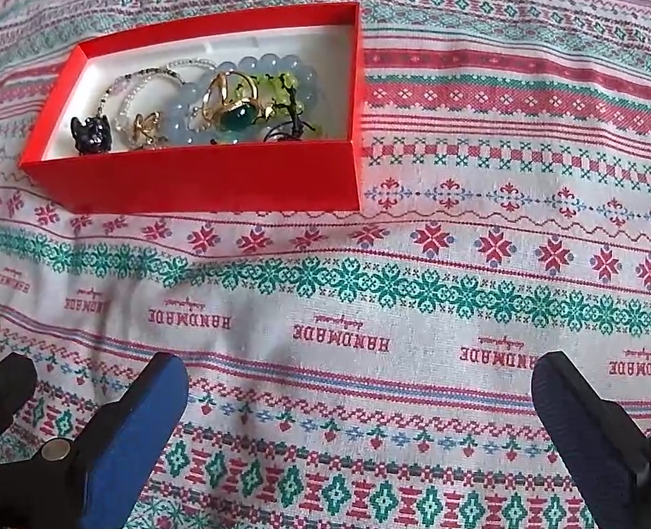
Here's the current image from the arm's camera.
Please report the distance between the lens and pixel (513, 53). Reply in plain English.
Somewhere near 23.3 cm.
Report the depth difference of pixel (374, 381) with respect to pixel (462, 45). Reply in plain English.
That's about -5.7 cm.
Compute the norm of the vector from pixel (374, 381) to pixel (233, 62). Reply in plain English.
My estimate is 18.1 cm.
